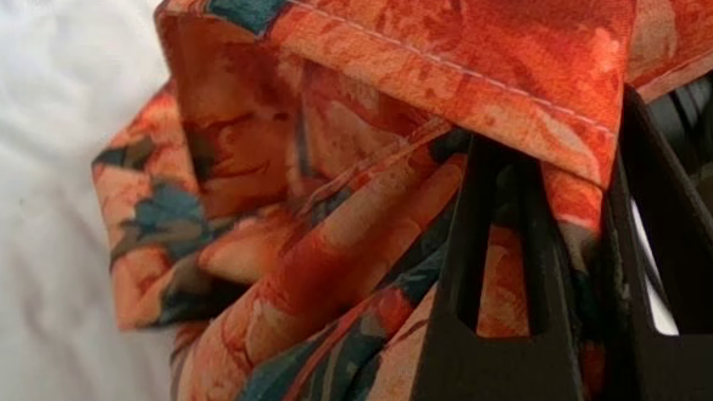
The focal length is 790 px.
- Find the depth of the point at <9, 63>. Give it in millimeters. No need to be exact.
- Approx. 492 mm.
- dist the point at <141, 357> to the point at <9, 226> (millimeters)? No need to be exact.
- Approx. 99 mm.
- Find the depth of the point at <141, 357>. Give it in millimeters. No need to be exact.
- Approx. 443 mm.
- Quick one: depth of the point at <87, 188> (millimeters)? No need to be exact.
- Approx. 474 mm.
